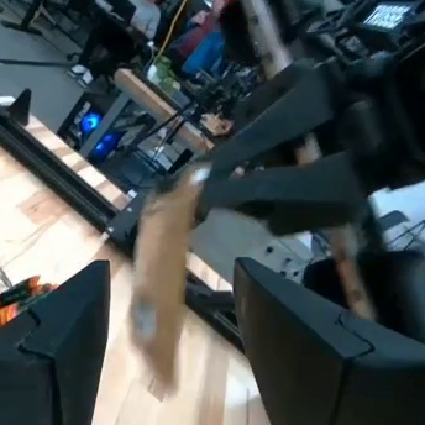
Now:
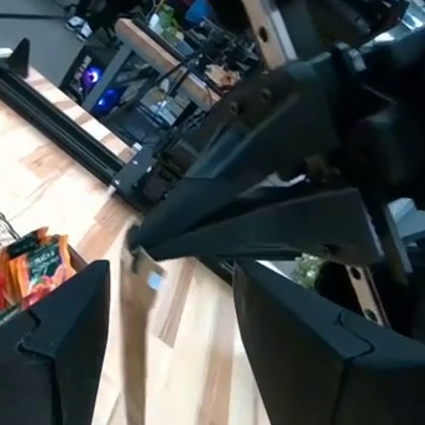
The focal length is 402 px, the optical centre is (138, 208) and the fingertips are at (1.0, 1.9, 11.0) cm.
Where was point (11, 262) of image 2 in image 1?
[2, 311]
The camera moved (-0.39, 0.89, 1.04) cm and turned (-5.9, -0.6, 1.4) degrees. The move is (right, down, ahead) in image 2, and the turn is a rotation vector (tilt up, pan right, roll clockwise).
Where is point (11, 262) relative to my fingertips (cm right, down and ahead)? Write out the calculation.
Match in image 1: (2, 311)
Lens distortion: small
With the camera's turn undone = (2, 311) rotated by (5.9, 0.6, -1.4) degrees = (11, 271)
Parallax in y = 271 - 262 = 9 px, too small to triangulate
Depth by eye: about 32.0 cm
Right of the camera = (x - centre x) * depth / focal length = (11 - 138) * 32.0 / 402 = -10.1 cm
Down from the camera = (y - centre y) * depth / focal length = (262 - 208) * 32.0 / 402 = 4.3 cm
Offset = (right, down, depth) - fingertips = (-10.1, 4.3, 32.0) - (1.0, 1.9, 11.0) = (-11.1, 2.4, 21.0) cm
If I closed now, would that point be between the fingertips? no
